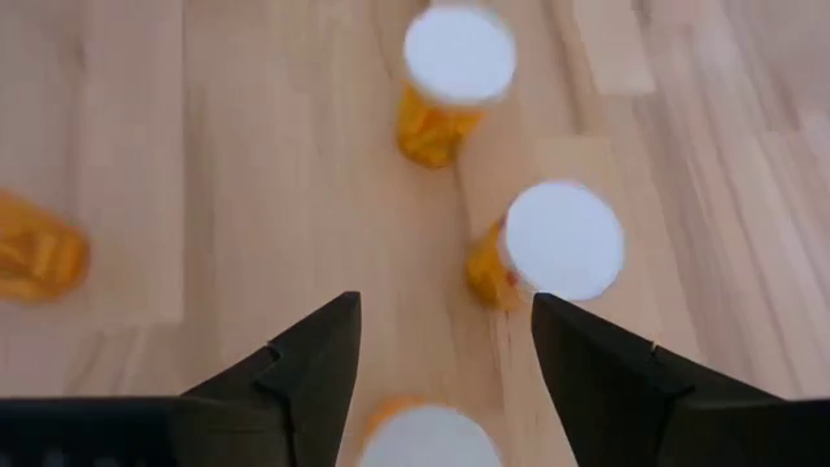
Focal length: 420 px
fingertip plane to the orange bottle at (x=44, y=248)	6.5 centimetres
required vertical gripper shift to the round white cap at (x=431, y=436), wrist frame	Down: 4.7 centimetres
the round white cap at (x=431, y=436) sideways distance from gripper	Left: 0.5 centimetres
